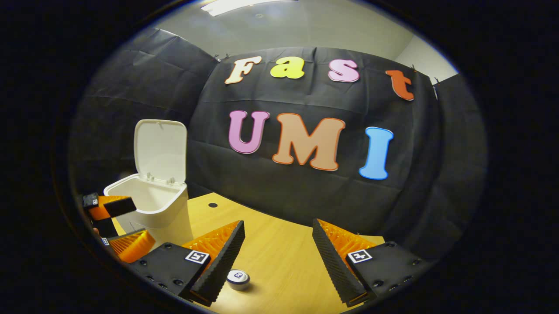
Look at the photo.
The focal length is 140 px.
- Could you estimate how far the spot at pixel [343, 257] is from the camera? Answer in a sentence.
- Measured from the camera, the spot at pixel [343, 257] is 7.4 cm away.
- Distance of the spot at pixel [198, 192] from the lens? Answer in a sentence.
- The camera sees the spot at pixel [198, 192] at a depth of 96.6 cm.
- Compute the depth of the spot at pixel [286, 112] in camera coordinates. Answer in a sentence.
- Seen from the camera, the spot at pixel [286, 112] lies at a depth of 70.6 cm.
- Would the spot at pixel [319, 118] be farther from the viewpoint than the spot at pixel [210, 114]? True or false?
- False.
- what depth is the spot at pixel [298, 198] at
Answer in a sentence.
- Looking through the camera, the spot at pixel [298, 198] is about 70.6 cm away.
